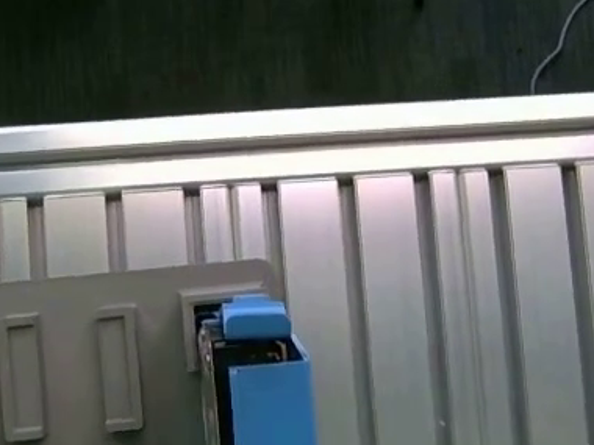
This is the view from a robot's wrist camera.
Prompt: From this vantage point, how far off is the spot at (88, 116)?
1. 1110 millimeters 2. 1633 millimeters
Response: 1. 1110 millimeters

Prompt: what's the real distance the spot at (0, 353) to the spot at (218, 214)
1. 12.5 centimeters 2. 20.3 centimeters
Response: 1. 12.5 centimeters

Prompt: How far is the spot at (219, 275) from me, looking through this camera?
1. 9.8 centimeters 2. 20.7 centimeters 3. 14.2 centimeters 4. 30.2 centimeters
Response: 4. 30.2 centimeters

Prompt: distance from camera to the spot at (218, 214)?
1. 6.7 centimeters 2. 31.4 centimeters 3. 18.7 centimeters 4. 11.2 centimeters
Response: 2. 31.4 centimeters

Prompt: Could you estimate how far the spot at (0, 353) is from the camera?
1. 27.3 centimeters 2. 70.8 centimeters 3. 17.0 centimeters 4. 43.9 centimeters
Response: 1. 27.3 centimeters

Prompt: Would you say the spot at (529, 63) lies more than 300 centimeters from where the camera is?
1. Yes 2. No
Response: 2. No

